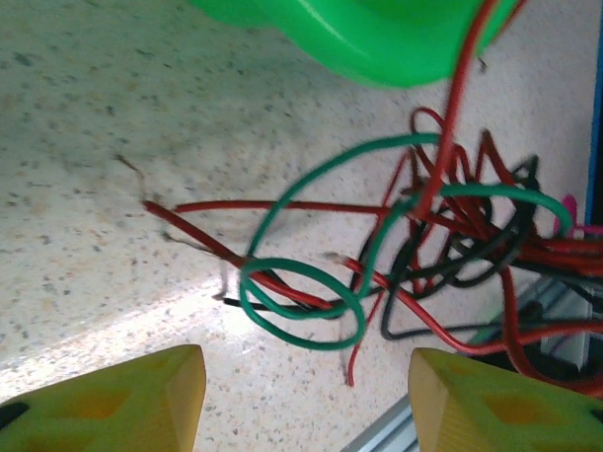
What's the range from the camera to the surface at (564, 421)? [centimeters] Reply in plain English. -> In this image, the depth of the surface at (564, 421) is roughly 6.0 cm.
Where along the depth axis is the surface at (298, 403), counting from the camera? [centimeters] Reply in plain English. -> Measured from the camera, the surface at (298, 403) is 22.8 cm away.
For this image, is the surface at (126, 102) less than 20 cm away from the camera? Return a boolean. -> True
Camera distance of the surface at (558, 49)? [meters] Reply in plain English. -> The surface at (558, 49) lies at roughly 0.385 m from the camera.
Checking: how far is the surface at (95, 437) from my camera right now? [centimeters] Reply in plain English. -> The z-distance from the camera to the surface at (95, 437) is 5.7 cm.
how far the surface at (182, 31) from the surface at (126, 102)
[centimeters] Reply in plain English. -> The segment joining the surface at (182, 31) and the surface at (126, 102) has a length of 3.8 cm.
